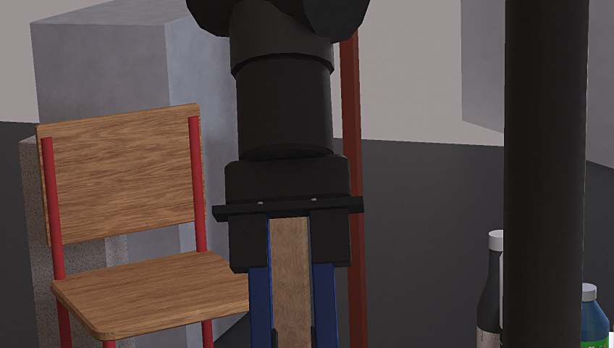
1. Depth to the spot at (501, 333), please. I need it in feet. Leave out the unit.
4.6
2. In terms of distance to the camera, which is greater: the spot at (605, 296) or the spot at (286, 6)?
spot at (605, 296)
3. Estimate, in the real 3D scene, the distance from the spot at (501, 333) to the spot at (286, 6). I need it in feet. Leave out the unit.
2.3
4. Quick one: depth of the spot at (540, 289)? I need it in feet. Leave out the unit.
3.4
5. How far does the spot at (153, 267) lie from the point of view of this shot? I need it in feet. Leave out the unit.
10.4
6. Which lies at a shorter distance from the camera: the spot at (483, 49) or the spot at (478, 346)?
spot at (478, 346)
